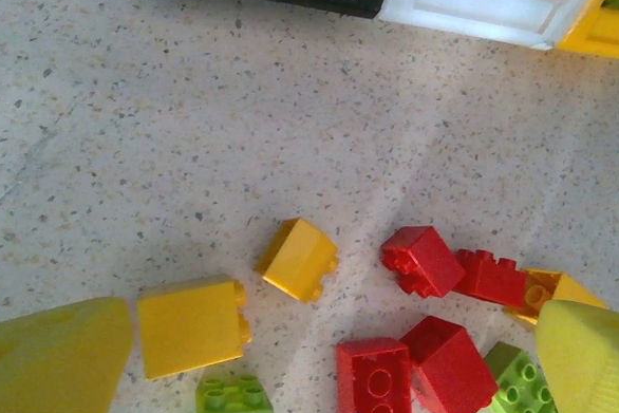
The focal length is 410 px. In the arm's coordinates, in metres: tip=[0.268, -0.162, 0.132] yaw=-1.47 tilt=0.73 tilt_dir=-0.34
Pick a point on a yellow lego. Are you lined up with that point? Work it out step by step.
Yellow lego: pixel (299, 257)
Going straight down, the gripper lands at: (247, 276)
Offset right in the picture ≈ 0.018 m
Offset up in the picture ≈ 0.010 m
Picture right, in the arm's axes = (cos(yaw), sin(yaw)) = (cos(-1.47), sin(-1.47)) = (0.101, -0.995)
Picture up, in the arm's axes = (-sin(yaw), cos(yaw)) = (0.995, 0.101)
Move = offset right × picture right + offset up × picture up = 0.018 × (0.101, -0.995) + 0.010 × (0.995, 0.101) = (0.012, -0.017) m
Target = tip + move = (0.268, -0.162) + (0.012, -0.017) = (0.280, -0.179) m
Length of the move = √(0.012² + (-0.017)²) = 0.021 m
Lined up (within 0.02 m)? 0.021 ≥ 0.02, so no
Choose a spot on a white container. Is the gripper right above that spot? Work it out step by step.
White container: pixel (527, 3)
Going straight down, the gripper lands at: (247, 276)
Offset right in the picture ≈ 0.147 m
Offset up in the picture ≈ 0.152 m
Picture right, in the arm's axes = (cos(yaw), sin(yaw)) = (cos(-1.47), sin(-1.47)) = (0.101, -0.995)
Picture up, in the arm's axes = (-sin(yaw), cos(yaw)) = (0.995, 0.101)
Move = offset right × picture right + offset up × picture up = 0.147 × (0.101, -0.995) + 0.152 × (0.995, 0.101) = (0.166, -0.131) m
Target = tip + move = (0.268, -0.162) + (0.166, -0.131) = (0.434, -0.293) m
Length of the move = √(0.166² + (-0.131)²) = 0.211 m
Lined up (within 0.02 m)? 0.211 ≥ 0.02, so no
